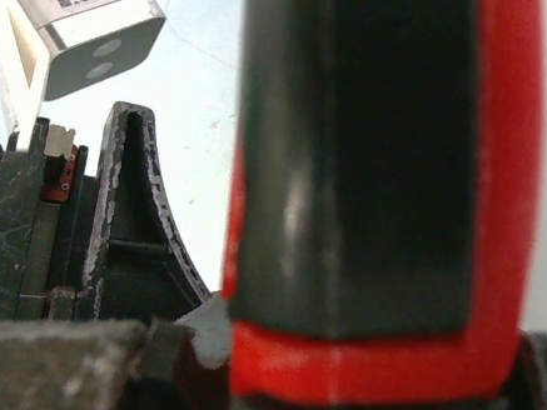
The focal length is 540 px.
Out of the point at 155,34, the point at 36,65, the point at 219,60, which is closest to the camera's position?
the point at 36,65

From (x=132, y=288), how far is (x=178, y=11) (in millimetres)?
306

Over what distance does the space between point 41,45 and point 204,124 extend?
0.198 m

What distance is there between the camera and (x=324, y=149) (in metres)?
0.040

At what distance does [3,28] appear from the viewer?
0.594 ft

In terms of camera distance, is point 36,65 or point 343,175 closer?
point 343,175

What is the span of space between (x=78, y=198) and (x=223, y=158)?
0.193m

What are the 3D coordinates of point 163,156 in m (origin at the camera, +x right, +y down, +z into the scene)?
(-0.071, -0.032, 0.366)

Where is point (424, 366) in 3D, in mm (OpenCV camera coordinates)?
(12, 13, 42)

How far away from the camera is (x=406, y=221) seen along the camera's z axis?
40 millimetres

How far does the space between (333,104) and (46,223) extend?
137mm

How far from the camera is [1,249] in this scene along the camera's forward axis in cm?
14.1

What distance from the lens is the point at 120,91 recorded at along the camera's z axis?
1.286ft

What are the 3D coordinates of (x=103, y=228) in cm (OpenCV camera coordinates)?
(-4.2, 0.5, 14.1)

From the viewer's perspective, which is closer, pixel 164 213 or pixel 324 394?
pixel 324 394

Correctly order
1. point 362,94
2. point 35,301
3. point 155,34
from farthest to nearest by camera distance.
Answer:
point 155,34 > point 35,301 > point 362,94

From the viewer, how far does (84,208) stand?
6.55 inches

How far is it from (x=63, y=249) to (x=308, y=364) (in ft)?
0.421

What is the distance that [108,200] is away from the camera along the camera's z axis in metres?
0.143

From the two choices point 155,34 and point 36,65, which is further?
point 155,34

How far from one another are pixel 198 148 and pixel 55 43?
7.53 inches

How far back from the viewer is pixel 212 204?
345 mm

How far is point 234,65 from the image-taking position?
380 mm
